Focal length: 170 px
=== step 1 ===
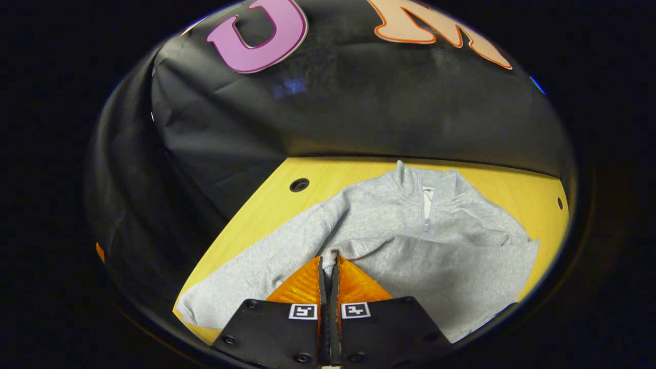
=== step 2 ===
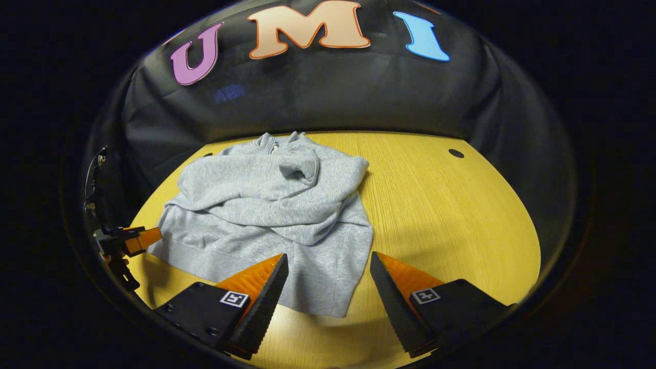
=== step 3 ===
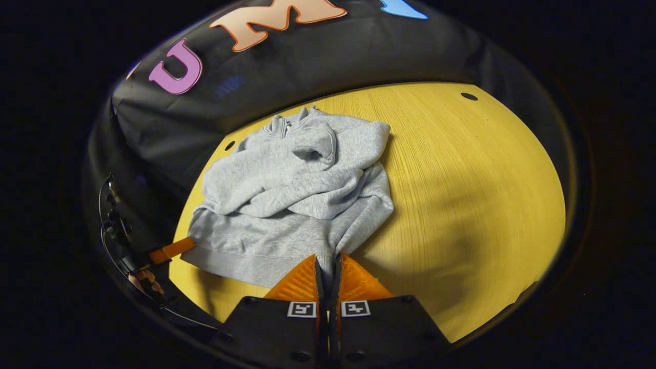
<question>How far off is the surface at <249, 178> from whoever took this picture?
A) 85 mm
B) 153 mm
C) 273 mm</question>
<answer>C</answer>
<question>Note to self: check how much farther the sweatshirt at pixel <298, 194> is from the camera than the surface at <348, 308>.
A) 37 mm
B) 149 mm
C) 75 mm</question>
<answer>B</answer>
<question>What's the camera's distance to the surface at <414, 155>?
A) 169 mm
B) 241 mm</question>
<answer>B</answer>
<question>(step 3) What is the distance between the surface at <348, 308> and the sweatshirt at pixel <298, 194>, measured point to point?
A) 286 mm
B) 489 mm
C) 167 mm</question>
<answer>C</answer>
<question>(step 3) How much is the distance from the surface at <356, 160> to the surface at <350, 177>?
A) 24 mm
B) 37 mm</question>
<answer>B</answer>
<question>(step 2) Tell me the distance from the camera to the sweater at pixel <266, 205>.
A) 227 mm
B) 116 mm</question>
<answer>A</answer>
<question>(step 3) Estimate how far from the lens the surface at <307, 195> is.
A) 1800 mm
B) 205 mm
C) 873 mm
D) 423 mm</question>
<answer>B</answer>
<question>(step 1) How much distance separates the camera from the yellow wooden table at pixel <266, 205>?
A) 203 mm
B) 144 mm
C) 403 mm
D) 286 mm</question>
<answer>C</answer>
